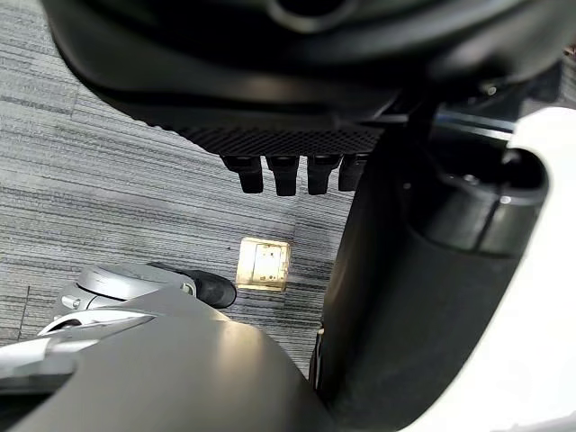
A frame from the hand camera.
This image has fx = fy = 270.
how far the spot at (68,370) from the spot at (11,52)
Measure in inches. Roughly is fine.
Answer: It comes to 31 in.
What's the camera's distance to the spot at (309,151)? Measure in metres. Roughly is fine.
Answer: 0.08 m or so.
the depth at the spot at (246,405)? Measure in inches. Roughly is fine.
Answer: Maybe 3 in.
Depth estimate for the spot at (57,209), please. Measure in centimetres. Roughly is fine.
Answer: 52 cm or so.
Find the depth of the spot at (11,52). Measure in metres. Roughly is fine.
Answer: Around 0.52 m.
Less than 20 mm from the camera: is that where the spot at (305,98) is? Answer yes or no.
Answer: No
